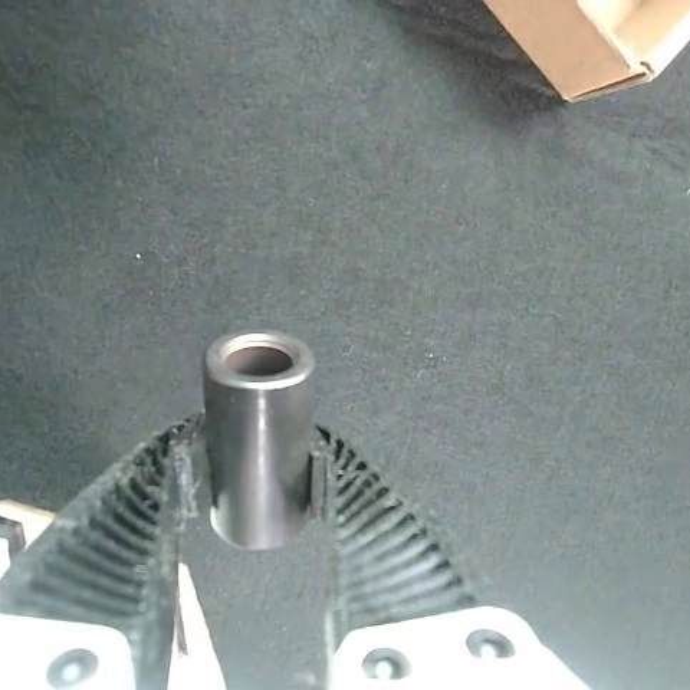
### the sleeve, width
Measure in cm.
2.0 centimetres

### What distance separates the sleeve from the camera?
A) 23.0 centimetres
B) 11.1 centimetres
B)

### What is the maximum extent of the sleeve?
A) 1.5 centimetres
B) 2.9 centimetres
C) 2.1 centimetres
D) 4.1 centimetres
D)

